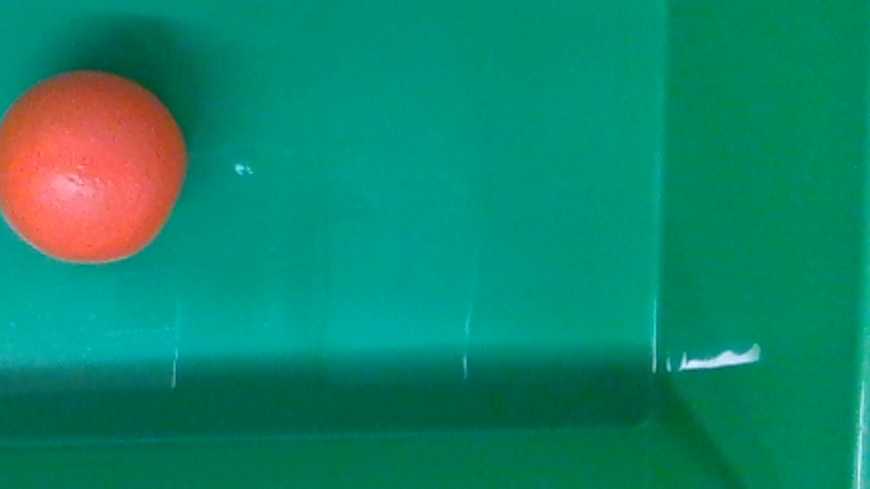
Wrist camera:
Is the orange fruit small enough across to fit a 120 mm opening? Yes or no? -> yes
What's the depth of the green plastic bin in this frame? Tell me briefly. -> The depth is 444 mm.
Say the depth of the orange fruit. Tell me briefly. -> Looks like 438 mm.
